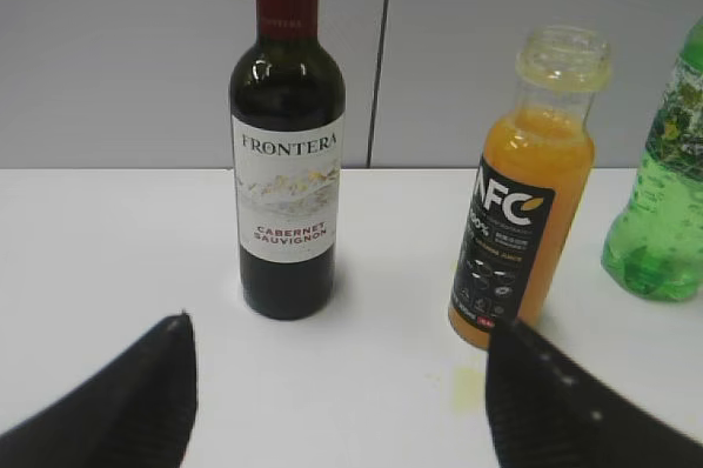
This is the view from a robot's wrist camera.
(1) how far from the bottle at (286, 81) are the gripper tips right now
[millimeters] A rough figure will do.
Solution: 196 mm
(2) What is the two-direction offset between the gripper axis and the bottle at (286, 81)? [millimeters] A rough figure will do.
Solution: left: 26 mm, up: 29 mm
